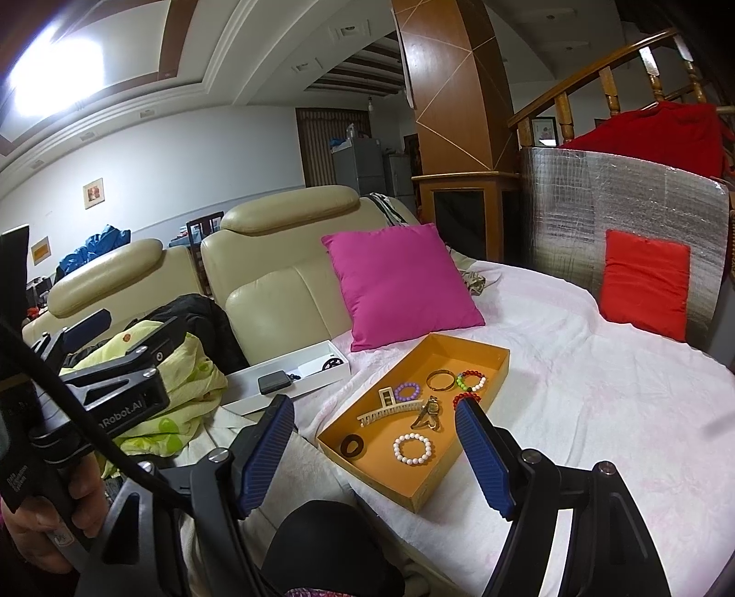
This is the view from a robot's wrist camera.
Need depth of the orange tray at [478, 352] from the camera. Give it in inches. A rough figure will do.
23 in
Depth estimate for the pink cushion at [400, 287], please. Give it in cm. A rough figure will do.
73 cm
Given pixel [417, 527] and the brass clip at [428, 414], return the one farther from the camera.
The brass clip at [428, 414]
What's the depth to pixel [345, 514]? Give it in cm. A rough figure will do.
30 cm
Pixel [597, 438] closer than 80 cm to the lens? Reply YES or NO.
YES
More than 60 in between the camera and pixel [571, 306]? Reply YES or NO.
NO
